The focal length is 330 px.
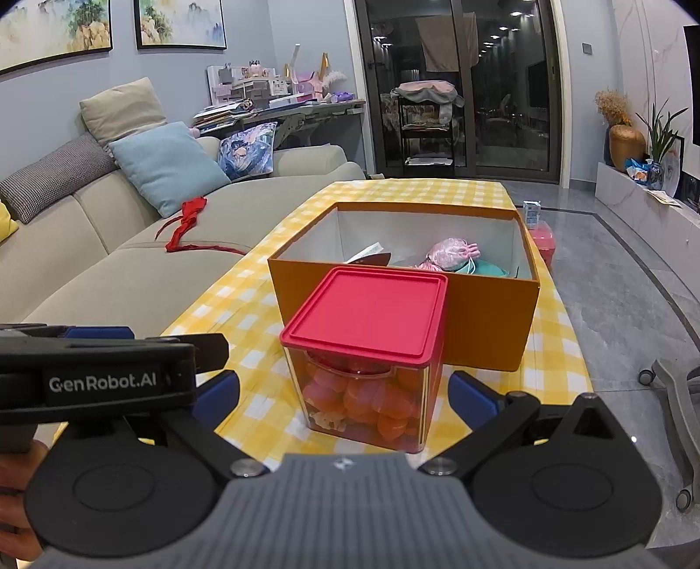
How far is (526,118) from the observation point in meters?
2.213

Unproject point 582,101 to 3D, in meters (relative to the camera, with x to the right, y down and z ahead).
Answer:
(1.933, -1.579, 1.789)

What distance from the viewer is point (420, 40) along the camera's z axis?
2075mm

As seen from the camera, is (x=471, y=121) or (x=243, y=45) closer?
(x=243, y=45)

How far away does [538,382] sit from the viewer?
1.012 feet

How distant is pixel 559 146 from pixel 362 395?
2983mm

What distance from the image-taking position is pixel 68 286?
727 millimetres

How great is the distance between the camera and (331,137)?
8.629 feet

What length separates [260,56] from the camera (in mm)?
2087

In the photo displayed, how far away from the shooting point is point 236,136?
4.858ft

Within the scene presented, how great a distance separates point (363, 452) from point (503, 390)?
6.35 inches

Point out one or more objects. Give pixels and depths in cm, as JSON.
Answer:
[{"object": "pink container", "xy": [543, 241], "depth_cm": 112.8}, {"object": "red lid", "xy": [372, 311], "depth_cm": 26.9}, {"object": "orange box", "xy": [486, 324], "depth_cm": 31.0}]

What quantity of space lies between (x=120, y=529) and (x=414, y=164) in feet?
9.091

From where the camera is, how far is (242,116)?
5.172 ft

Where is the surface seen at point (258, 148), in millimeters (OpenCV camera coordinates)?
(-412, -696, 1410)

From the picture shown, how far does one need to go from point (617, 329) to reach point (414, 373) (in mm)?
1120

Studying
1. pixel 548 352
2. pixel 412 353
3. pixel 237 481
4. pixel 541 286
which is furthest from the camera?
pixel 541 286
